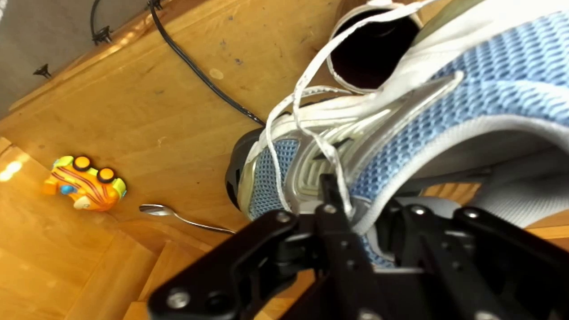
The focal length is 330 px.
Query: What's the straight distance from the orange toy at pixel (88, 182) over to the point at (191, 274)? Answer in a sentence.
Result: The actual distance between the orange toy at pixel (88, 182) and the point at (191, 274) is close to 58 cm.
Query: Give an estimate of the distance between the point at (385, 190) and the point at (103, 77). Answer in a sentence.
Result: The point at (103, 77) lies at a distance from the point at (385, 190) of about 44 cm.
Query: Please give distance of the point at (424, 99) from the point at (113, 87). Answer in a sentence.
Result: distance from the point at (424, 99) to the point at (113, 87) is roughly 43 cm
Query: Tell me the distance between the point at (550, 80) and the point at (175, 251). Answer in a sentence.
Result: The estimated distance from the point at (175, 251) to the point at (550, 80) is 74 cm.
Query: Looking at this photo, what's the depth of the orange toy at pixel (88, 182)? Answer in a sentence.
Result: The orange toy at pixel (88, 182) appears at a camera distance of 57 cm.
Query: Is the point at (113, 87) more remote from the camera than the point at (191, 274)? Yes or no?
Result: yes
